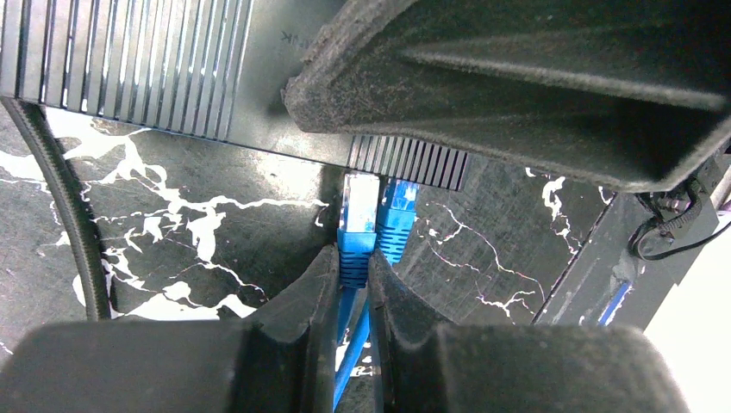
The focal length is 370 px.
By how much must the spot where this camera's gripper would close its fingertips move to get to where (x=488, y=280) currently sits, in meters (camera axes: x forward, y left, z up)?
(0.054, -0.073, -0.021)

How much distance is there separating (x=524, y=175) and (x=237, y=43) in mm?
156

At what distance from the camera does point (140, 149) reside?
4.73 inches

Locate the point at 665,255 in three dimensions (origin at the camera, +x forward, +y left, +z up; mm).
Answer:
(258, -214, -32)

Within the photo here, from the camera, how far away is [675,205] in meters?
0.255

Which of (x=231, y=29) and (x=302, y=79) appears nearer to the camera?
(x=302, y=79)

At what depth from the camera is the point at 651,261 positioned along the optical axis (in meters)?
0.271

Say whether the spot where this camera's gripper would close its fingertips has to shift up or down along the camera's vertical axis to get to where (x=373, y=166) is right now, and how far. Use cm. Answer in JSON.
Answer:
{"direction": "up", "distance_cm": 3.3}

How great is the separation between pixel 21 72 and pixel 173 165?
0.149ft

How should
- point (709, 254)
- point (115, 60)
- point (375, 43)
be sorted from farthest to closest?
point (709, 254) > point (115, 60) > point (375, 43)

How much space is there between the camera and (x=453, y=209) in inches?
7.13

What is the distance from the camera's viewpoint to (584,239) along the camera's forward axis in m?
0.234

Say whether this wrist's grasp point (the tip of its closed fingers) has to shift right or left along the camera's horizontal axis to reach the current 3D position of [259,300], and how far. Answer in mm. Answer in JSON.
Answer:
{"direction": "left", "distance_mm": 38}

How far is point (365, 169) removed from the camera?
0.128 metres

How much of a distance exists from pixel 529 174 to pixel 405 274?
8.7cm

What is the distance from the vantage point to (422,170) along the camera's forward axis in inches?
5.37

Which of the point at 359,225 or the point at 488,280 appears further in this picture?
the point at 488,280

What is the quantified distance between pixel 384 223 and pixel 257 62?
2.88 inches

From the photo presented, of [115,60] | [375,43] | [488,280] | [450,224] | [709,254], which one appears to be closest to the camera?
[375,43]

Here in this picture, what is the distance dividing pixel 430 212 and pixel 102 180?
130mm

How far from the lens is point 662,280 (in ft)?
0.934

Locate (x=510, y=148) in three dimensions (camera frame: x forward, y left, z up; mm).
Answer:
(77, -32, 13)

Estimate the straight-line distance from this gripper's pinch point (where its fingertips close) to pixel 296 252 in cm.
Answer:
2.3

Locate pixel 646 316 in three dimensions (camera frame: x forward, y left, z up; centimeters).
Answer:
(28.7, -22.5, -8.3)

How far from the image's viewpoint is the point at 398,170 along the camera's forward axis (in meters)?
0.133

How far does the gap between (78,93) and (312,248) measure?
3.63 inches

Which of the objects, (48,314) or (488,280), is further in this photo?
(488,280)
